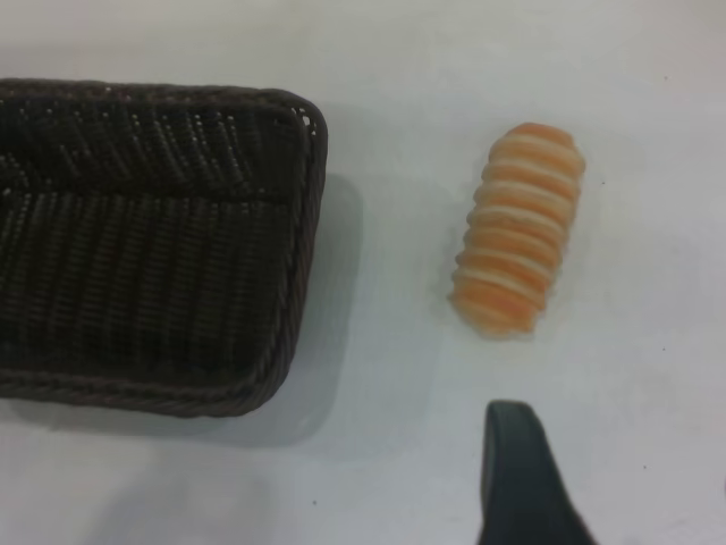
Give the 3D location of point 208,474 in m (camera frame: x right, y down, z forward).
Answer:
(-0.093, 0.122, 0.432)

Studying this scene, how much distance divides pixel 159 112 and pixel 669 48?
359mm

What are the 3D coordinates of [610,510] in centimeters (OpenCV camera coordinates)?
(13.9, 12.8, 38.4)

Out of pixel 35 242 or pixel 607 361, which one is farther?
pixel 35 242

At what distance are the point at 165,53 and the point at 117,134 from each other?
0.538 ft

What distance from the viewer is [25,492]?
449 millimetres

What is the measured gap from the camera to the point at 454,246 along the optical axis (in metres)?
0.47

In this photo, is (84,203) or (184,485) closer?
(184,485)

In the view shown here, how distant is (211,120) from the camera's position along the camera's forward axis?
426 mm

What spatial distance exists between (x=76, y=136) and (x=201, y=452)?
0.22 meters

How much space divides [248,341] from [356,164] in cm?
15.5

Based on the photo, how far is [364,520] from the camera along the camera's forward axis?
0.40 metres

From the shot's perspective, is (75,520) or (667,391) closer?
(667,391)

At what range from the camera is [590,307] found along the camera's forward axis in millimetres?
433

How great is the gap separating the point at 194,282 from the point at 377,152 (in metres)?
0.16

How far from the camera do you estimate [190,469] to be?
1.430 feet

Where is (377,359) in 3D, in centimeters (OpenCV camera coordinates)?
(1.2, 5.2, 44.3)

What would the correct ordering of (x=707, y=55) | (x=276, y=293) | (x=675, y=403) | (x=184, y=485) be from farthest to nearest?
(x=707, y=55) > (x=184, y=485) > (x=675, y=403) > (x=276, y=293)

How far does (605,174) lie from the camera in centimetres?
46.8

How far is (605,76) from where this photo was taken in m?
0.50

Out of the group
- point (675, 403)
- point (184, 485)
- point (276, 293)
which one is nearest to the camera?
point (276, 293)

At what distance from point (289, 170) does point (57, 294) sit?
18.9 centimetres

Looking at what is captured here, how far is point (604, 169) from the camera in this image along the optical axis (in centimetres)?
47.0
